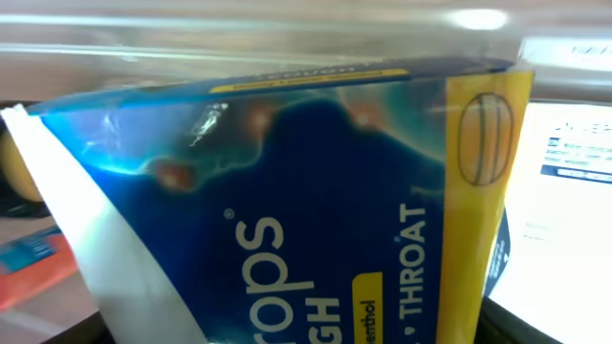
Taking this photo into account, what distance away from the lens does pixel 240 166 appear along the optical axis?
0.161 feet

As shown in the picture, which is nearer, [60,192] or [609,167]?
[60,192]

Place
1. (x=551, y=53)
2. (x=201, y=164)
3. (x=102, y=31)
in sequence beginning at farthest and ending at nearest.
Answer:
(x=102, y=31), (x=551, y=53), (x=201, y=164)

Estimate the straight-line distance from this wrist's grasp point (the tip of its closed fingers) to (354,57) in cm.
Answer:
10.5

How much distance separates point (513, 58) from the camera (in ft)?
0.434

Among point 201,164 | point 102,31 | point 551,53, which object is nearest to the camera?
point 201,164

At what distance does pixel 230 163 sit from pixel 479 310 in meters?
0.058

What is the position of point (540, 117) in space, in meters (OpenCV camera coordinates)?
(0.103, -0.023, 0.134)

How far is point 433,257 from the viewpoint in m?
0.053

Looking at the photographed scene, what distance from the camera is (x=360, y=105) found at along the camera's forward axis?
0.047m

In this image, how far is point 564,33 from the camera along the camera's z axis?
5.01 inches

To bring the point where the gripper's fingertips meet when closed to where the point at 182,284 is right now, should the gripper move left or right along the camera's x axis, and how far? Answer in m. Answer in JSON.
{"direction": "left", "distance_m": 0.021}

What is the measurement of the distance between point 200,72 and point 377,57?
0.297 feet

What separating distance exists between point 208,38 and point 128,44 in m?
0.049

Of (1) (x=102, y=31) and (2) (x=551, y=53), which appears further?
(1) (x=102, y=31)

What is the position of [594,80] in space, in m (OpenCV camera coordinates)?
(0.120, -0.037, 0.127)

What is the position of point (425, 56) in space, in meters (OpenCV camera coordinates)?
(0.055, -0.051, 0.139)

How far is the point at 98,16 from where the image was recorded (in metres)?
0.172

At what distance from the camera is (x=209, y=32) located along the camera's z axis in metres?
0.158

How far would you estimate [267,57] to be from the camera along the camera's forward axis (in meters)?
0.155

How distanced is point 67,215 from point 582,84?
180mm

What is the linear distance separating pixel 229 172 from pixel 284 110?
0.043ft

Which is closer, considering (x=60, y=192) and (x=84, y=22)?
(x=60, y=192)

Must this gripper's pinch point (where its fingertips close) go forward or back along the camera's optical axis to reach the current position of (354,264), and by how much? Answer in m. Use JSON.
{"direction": "back", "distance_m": 0.042}

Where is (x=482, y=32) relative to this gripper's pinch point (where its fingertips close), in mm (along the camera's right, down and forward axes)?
(78, -95, 39)

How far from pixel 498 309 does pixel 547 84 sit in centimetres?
11.3

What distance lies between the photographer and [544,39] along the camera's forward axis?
0.129 m
